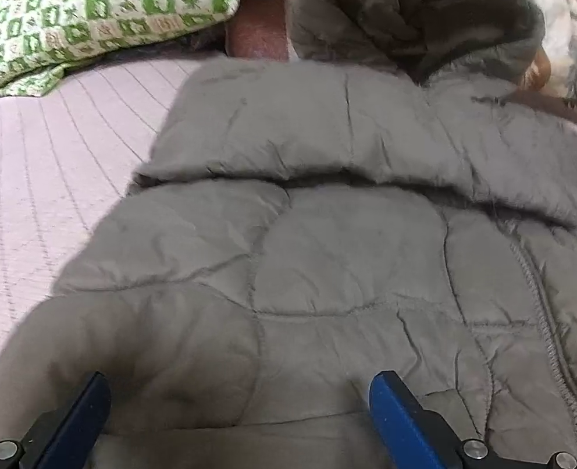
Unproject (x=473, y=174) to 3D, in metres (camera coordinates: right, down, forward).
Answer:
(0.119, -0.041, 0.206)

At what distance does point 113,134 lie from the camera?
1.113 ft

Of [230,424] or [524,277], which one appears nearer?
[230,424]

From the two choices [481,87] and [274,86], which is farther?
[481,87]

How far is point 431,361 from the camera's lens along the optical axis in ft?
0.419

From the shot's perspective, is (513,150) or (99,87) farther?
(99,87)

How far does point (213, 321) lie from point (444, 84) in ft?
1.246

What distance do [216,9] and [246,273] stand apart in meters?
0.419

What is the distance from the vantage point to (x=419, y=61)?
1.204 ft

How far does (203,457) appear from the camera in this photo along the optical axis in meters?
0.095

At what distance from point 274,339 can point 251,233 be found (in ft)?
0.196

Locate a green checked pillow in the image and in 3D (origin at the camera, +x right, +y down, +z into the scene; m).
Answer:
(103, 4), at (-0.247, -0.345, 0.387)

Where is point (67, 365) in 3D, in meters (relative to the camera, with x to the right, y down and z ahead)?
(-0.081, 0.047, 0.107)

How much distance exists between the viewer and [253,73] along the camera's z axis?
0.900 feet

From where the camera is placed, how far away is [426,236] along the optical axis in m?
0.184

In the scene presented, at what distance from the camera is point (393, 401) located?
0.303ft

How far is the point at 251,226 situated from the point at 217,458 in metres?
0.112

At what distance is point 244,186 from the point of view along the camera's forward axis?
202mm

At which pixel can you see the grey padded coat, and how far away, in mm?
[359,295], 151 mm
